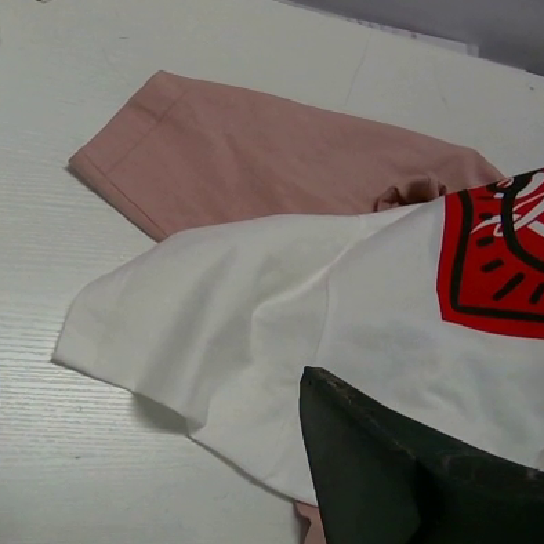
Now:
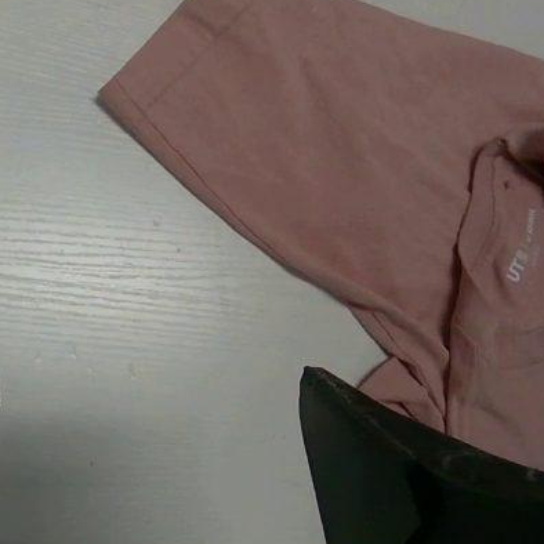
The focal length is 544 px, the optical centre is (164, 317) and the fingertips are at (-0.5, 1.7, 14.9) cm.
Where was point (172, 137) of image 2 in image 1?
[129, 192]
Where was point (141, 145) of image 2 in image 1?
[104, 199]
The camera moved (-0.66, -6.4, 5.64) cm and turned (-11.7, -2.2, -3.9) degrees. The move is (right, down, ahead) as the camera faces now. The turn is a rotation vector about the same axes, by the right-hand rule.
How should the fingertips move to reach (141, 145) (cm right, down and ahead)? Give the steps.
In image 1: (104, 199)
Lens distortion: small
Without the rotation = (104, 199) rotated by (11.7, 2.2, 3.9) degrees = (134, 73)
Parallax in y = 73 - 145 = -72 px
Pixels from centre = 73 - 317 = -244 px
Depth = (focal length * move down - pixels from centre * move ahead) / parallax = (544 * (-6.4) - (-244) * 5.64) / (-72) = (-3481.6 - (-1376.16)) / (-72) = -2105.44 / (-72) = 29.2 cm
Right of the camera = (x - centre x) * depth / focal length = (141 - 164) * 29.2 / 544 = -1.2 cm
Down from the camera = (y - centre y) * depth / focal length = (145 - 317) * 29.2 / 544 = -9.2 cm
Offset = (right, down, depth) - fingertips = (-1.2, -9.2, 29.2) - (-0.5, 1.7, 14.9) = (-0.7, -10.9, 14.3) cm
Between the fingers? no
